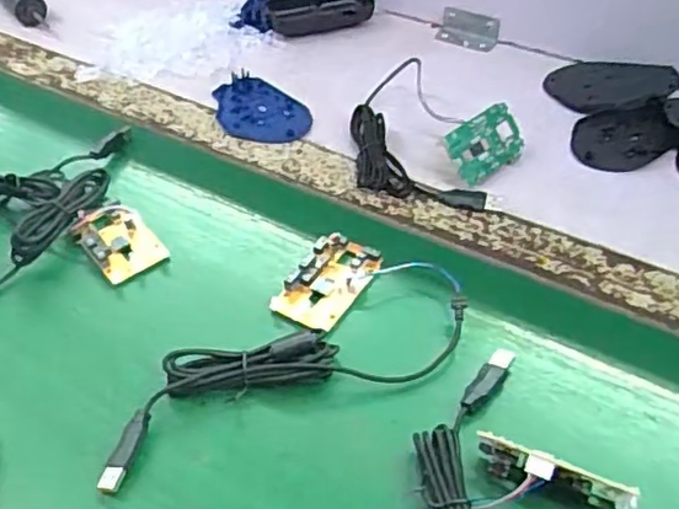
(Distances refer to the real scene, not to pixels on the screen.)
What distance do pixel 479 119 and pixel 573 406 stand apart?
249 millimetres

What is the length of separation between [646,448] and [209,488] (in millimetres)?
244

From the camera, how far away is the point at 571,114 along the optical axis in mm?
656

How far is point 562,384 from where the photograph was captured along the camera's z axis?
1.462ft

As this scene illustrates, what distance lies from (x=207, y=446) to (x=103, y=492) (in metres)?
0.059

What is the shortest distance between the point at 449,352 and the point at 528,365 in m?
0.049

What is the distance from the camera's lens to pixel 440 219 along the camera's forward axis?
551 mm

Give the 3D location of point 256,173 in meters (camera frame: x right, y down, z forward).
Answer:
(-0.068, -0.066, 0.597)

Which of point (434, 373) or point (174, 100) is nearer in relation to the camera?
point (434, 373)

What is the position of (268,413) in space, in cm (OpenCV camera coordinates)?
(-4.2, 9.4, 43.2)

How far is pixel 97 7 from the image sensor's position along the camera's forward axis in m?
0.837

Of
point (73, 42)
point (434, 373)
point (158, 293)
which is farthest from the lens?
point (73, 42)

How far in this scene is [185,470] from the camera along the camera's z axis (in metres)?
0.405

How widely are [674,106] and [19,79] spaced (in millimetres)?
601

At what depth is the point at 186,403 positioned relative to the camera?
43.5 cm

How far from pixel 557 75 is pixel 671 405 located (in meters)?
0.374

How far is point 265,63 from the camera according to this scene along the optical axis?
74.0 centimetres

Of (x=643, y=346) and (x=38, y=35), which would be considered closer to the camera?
(x=643, y=346)

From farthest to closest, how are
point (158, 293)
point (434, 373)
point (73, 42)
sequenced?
point (73, 42) > point (158, 293) > point (434, 373)

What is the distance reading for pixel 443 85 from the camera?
716mm

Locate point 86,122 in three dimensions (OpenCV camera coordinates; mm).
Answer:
(-224, -117, 647)

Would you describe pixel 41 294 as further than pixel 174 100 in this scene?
No

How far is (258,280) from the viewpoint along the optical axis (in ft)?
1.676
